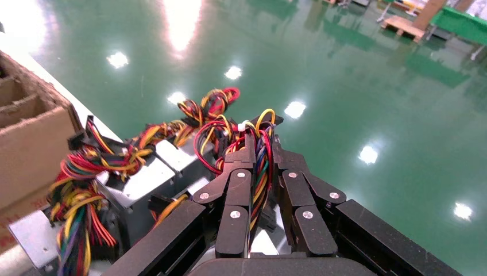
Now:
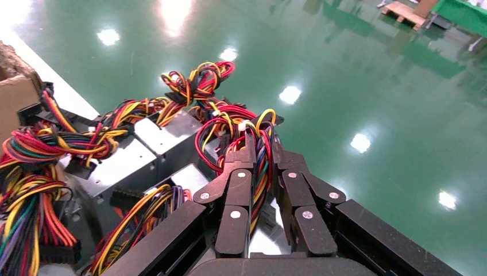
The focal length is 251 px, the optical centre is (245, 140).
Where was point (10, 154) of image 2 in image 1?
[66, 173]
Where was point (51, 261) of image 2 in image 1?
[98, 258]
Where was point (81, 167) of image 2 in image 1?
[118, 181]
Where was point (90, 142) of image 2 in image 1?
[125, 161]
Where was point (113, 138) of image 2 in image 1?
[142, 157]
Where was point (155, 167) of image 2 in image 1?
[174, 182]
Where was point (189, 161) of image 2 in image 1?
[202, 175]
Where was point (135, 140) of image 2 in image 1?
[156, 159]
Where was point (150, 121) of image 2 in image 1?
[168, 142]
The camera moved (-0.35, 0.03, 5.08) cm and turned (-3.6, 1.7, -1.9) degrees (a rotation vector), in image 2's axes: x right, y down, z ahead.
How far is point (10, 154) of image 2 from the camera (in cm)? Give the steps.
Same point in image 1: (66, 173)
Lens distortion: small
Corrected for the turn = (66, 173) rotated by (3.6, -1.7, 1.9) degrees = (55, 151)
Parallax in x = 55 - 10 = 45 px
Pixels from centre = 55 - 245 = -190 px
Depth = (focal length · move right - pixels from centre · move ahead) / parallax = (251 · (-0.35) - (-190) · 5.08) / 45 = (-87.85 - (-965.2)) / 45 = 877.35 / 45 = 19.5 cm
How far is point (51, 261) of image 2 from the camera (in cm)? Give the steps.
Same point in image 1: (98, 258)
Lens distortion: small
Corrected for the turn = (98, 258) rotated by (3.6, -1.7, 1.9) degrees = (88, 236)
Parallax in x = 88 - 51 = 37 px
Pixels from centre = 88 - 245 = -157 px
Depth = (focal length · move right - pixels from centre · move ahead) / parallax = (251 · (-0.35) - (-157) · 5.08) / 37 = (-87.85 - (-797.56)) / 37 = 709.71 / 37 = 19.2 cm
